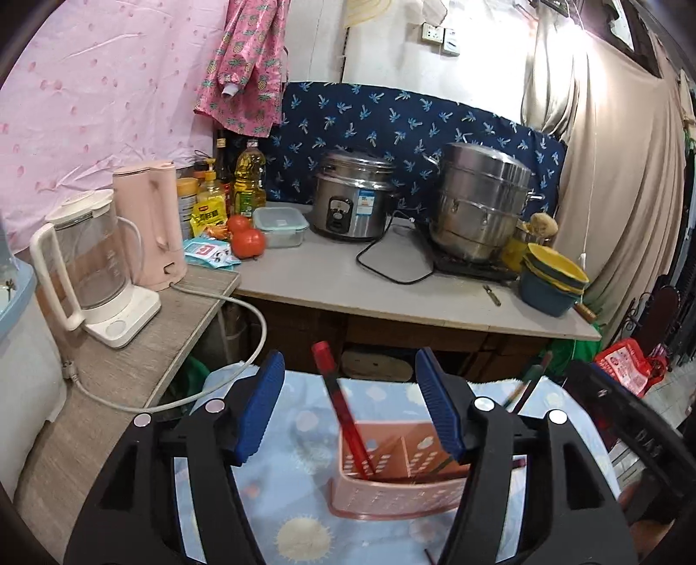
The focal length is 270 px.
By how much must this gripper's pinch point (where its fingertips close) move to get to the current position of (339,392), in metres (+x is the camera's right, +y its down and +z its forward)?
(-0.007, 0.048, 0.056)

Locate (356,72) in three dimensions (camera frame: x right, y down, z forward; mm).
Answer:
(32, -847, 838)

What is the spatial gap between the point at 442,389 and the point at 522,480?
38.2 cm

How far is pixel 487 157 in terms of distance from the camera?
56.3 centimetres

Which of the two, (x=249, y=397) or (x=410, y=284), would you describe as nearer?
(x=249, y=397)

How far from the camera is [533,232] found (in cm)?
77.4

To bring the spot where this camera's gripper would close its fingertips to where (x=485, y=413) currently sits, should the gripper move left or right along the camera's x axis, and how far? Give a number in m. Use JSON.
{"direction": "right", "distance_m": 0.042}

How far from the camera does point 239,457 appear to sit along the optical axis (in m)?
0.058

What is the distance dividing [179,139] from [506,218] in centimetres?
105.7

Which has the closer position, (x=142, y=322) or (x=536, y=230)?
(x=142, y=322)

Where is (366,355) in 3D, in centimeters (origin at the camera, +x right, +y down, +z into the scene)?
(7.1, 29.2, 102.9)

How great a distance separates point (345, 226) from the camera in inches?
30.15

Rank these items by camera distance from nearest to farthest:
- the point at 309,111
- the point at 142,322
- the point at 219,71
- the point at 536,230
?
the point at 142,322 → the point at 219,71 → the point at 536,230 → the point at 309,111

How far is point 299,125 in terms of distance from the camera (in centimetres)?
88.4

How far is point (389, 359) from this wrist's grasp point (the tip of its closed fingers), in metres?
0.955

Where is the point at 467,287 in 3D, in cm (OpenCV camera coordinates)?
(32.6, 1.6, 68.5)

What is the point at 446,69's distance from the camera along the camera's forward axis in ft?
2.606

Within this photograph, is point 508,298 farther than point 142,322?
Yes

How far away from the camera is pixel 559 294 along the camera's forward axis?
1.874 ft

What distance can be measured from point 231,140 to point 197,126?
19.5cm

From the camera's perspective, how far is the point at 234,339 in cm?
73.8

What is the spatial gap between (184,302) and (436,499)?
0.488 meters

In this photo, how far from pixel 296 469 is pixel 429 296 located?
1.556 ft

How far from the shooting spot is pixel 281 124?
88.7 cm

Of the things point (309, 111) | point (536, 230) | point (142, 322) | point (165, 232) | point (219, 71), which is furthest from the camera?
point (309, 111)

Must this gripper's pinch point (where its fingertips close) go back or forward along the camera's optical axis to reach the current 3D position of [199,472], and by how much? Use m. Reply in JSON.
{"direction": "back", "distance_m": 0.085}

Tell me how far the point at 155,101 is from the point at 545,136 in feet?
4.661
